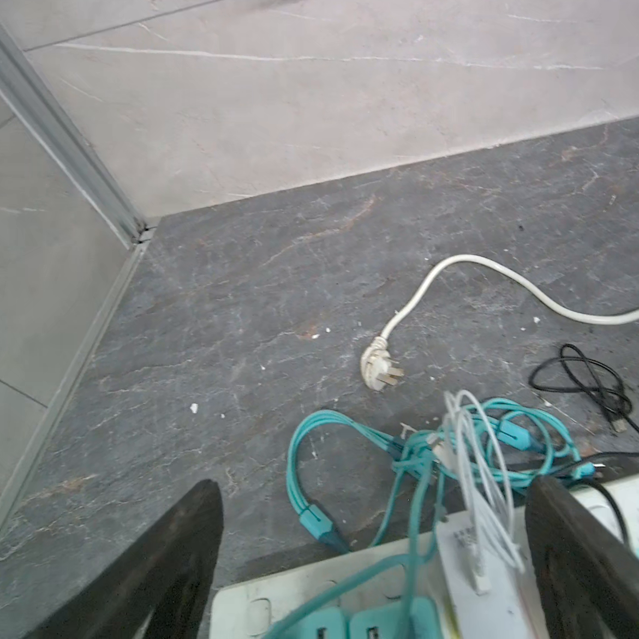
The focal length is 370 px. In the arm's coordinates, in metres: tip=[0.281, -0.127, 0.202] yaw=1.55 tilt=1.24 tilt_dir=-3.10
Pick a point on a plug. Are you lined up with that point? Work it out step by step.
Plug: at (380, 371)
Where the gripper would land if lowered vertically: (422, 605)
Error right in the picture: about -0.020 m
Error up in the picture: about 0.148 m
Picture right, in the arm's axes = (cos(yaw), sin(yaw)) = (cos(1.55), sin(1.55)) = (0.021, 1.000)
Picture up, in the arm's axes = (-sin(yaw), cos(yaw)) = (-1.000, 0.021)
Move = error right * picture right + error up * picture up = -0.020 * (0.021, 1.000) + 0.148 * (-1.000, 0.021) = (-0.148, -0.017) m
New position = tip + move = (0.281, -0.127) + (-0.148, -0.017) = (0.133, -0.144) m
Distance to move = sqrt((-0.148)^2 + (-0.017)^2) = 0.149 m
Lined up (within 0.02 m)? 0.149 >= 0.02, so no
